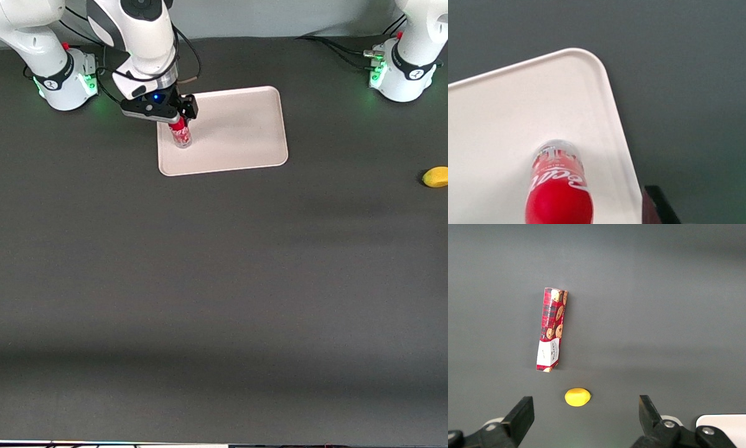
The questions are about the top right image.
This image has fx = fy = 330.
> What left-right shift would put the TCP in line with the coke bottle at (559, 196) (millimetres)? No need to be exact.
8 mm to the right, approximately.
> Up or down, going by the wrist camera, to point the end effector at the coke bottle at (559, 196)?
It's down.
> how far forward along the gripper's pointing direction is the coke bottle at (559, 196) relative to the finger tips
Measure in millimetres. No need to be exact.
Around 48 mm forward.
